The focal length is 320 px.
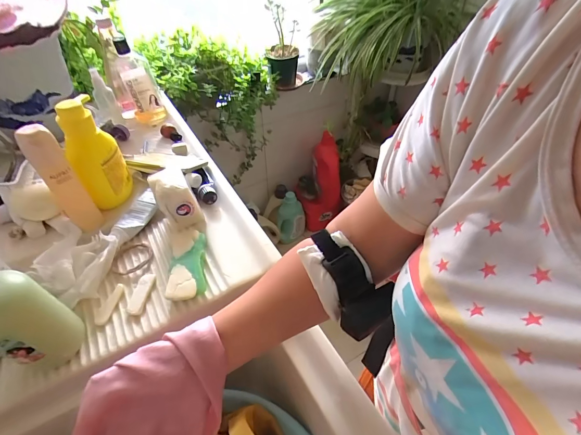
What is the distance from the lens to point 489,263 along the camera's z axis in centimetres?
20.4

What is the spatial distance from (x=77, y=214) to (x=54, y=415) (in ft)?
0.875

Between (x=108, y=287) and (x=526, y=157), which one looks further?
(x=108, y=287)

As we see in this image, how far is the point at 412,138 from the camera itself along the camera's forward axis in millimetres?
256

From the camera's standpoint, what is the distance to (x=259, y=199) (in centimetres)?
173.0

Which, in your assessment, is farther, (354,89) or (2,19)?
(354,89)

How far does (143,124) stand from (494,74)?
0.752 meters

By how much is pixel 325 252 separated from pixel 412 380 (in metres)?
0.141

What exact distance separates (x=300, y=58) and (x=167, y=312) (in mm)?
1306

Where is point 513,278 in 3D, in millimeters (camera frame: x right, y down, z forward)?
(136, 37, 194)

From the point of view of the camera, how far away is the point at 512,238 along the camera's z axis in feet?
0.634

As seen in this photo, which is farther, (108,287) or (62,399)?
(108,287)

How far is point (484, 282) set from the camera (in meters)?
0.206

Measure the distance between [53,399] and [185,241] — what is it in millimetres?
239

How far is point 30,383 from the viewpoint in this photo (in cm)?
36.2

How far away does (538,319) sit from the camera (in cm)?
18.1

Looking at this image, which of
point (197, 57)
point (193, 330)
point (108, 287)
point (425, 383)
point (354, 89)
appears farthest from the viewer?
point (354, 89)

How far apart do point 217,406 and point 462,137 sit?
1.086 ft

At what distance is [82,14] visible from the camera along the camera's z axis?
69.0 centimetres

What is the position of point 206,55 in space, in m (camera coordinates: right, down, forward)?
(-0.288, -0.554, 1.088)

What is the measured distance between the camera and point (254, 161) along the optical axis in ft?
4.943

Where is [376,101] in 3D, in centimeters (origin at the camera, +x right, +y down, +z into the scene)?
(48.4, -65.1, 178.4)

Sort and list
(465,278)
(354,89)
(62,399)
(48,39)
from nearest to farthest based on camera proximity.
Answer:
1. (465,278)
2. (62,399)
3. (48,39)
4. (354,89)
